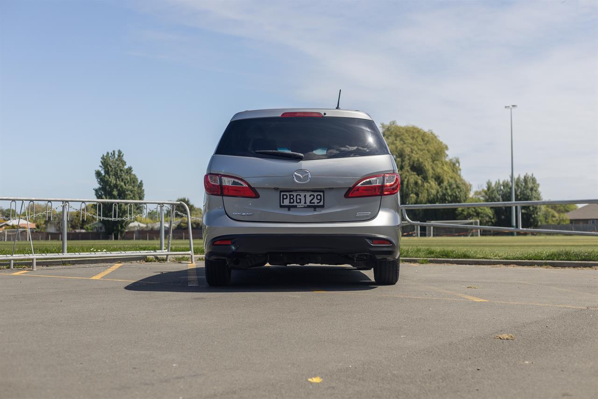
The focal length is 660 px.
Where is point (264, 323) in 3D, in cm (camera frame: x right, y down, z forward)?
(-28, 101, 534)

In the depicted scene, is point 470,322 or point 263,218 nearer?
point 470,322

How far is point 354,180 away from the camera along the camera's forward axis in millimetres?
7113

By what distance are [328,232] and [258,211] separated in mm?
796

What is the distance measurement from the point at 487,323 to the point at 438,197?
6285cm

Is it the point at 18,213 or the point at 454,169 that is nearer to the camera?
the point at 18,213

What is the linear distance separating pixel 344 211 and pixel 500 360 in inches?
125

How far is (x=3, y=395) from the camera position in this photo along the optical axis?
3289 millimetres

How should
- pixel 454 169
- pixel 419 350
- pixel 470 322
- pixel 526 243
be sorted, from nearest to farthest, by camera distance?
pixel 419 350 < pixel 470 322 < pixel 526 243 < pixel 454 169

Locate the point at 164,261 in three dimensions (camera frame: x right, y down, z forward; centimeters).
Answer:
(-264, 121, 1291)

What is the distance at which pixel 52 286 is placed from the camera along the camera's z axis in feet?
26.6

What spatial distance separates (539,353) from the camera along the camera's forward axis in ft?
14.2

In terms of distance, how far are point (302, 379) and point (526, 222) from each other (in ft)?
78.7

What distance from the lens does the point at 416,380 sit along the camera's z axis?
364cm

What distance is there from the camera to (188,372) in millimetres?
3771

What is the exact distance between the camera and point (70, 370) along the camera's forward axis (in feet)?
12.5

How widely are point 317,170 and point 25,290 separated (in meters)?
3.72

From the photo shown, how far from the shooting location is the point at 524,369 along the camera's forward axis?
3.92 m

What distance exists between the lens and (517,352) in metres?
4.36

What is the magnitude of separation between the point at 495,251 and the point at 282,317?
29.0 ft

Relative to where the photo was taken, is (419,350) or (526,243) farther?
(526,243)

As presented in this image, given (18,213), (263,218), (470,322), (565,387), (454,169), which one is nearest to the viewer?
(565,387)

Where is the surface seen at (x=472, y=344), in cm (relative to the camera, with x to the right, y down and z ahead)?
(120, 101, 457)
